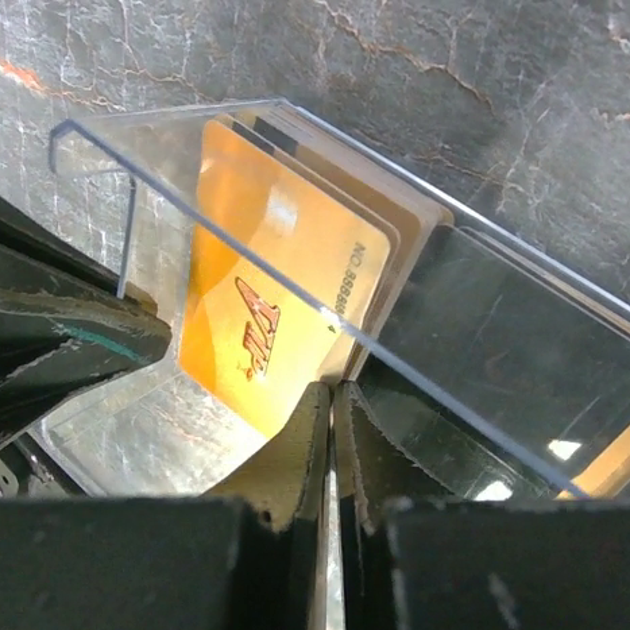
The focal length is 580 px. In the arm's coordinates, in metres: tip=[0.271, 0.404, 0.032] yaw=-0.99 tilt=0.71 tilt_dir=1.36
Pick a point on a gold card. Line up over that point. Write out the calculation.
Gold card: at (255, 340)
Where the gripper would land: (366, 366)
Gap right in the image ≈ -0.026 m
Gap up in the image ≈ 0.008 m
Image right, in the arm's axes = (cos(yaw), sin(yaw)) = (cos(-0.99), sin(-0.99)) = (0.549, -0.836)
Image up, in the arm's axes = (-sin(yaw), cos(yaw)) = (0.836, 0.549)
Move = gap right * image right + gap up * image up = -0.026 * (0.549, -0.836) + 0.008 * (0.836, 0.549) = (-0.008, 0.026) m
Target = tip + move = (0.271, 0.404) + (-0.008, 0.026) = (0.263, 0.430) m
Distance to move = sqrt((-0.008)^2 + 0.026^2) = 0.027 m
Lined up to begin with (within 0.02 m)? 0.027 >= 0.02, so no
